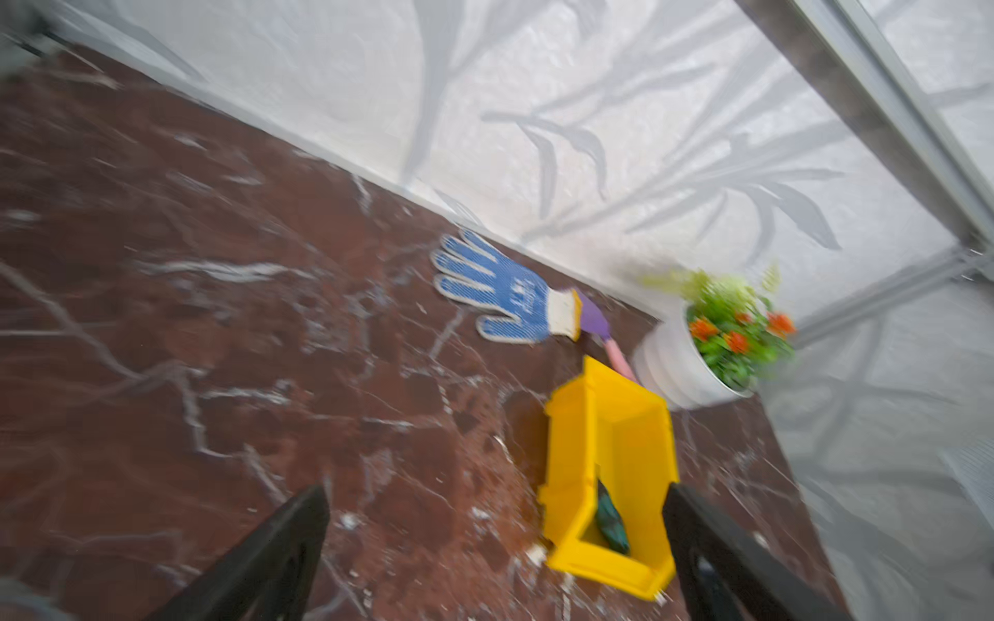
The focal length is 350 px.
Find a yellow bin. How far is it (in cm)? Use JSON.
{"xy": [609, 419], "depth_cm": 42.9}
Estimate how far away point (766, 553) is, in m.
0.068
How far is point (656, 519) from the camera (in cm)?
33.8
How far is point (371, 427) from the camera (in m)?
0.307
